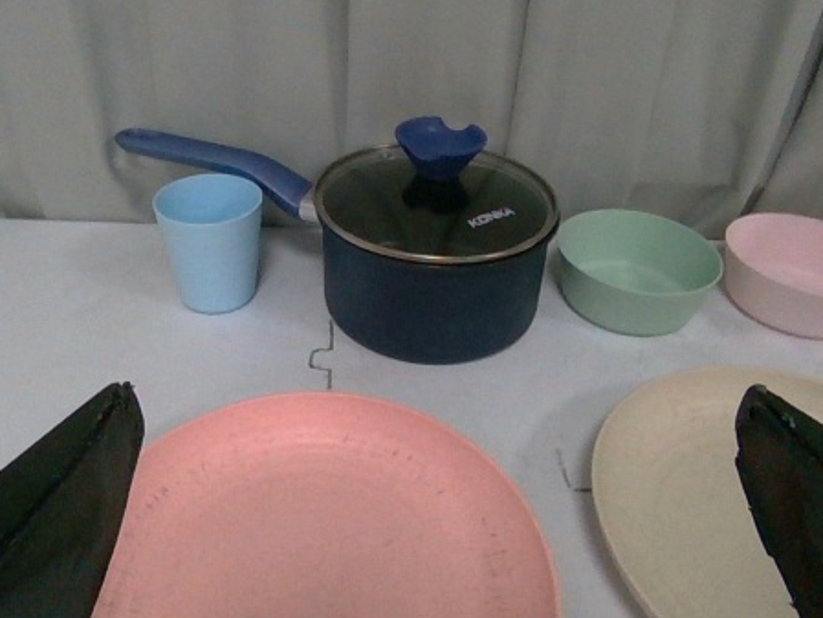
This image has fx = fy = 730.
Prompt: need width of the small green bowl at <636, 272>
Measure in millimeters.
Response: 118 millimetres

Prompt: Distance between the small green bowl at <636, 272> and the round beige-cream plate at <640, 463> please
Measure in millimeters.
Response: 220 millimetres

